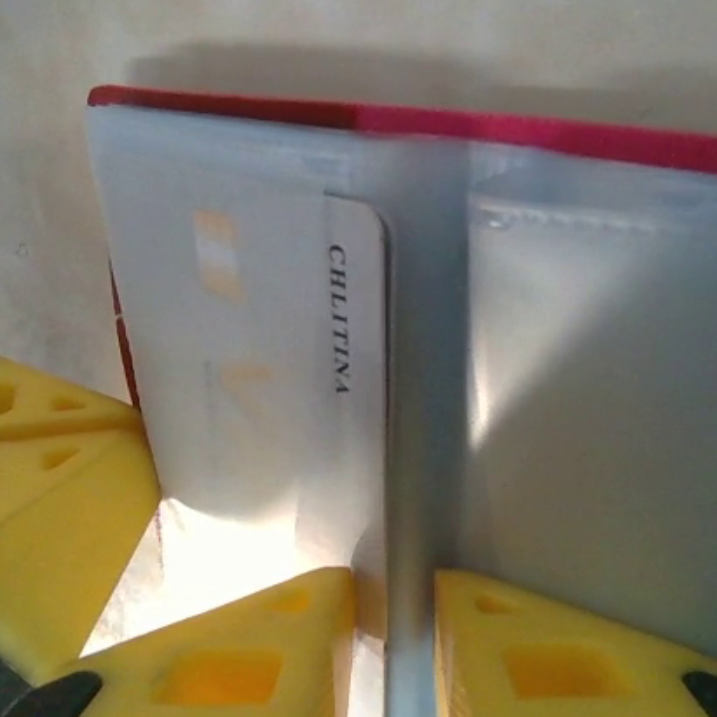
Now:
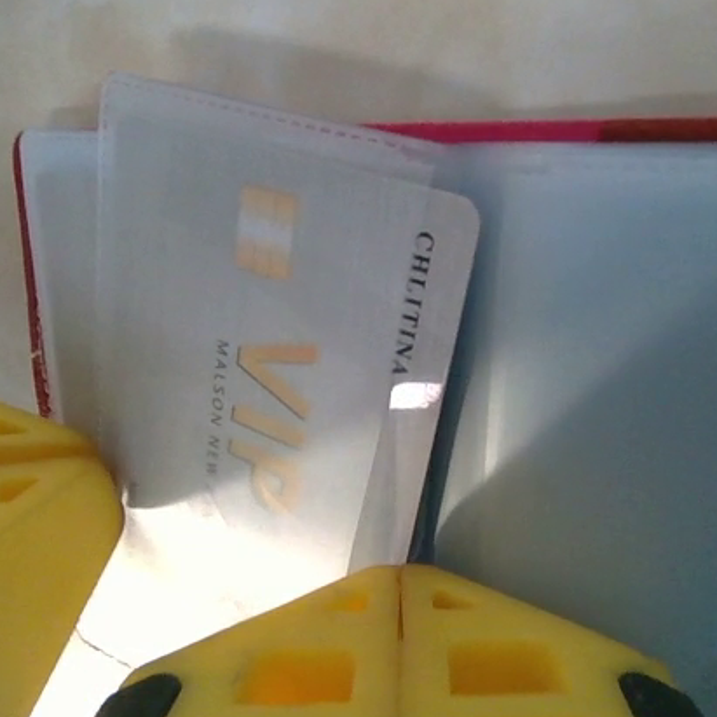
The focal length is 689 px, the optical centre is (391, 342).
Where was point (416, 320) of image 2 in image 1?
moved
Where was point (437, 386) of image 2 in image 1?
moved
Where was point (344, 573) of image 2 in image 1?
moved
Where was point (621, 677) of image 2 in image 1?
on the gripper
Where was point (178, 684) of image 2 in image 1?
on the gripper
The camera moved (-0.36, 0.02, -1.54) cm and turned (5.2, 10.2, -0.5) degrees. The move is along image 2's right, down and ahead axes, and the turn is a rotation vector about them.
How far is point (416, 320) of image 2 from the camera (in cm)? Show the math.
In image 1: it moved, so can't triangulate
Estimated depth ~ 7.9 cm
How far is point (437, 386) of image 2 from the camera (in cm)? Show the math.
In image 1: it moved, so can't triangulate
Estimated depth ~ 8.1 cm
